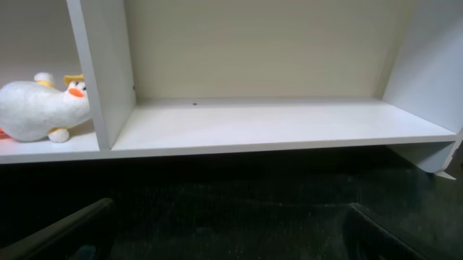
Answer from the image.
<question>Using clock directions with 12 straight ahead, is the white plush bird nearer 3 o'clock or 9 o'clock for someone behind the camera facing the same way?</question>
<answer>9 o'clock.</answer>
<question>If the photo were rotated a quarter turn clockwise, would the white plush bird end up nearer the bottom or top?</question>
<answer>Top.</answer>
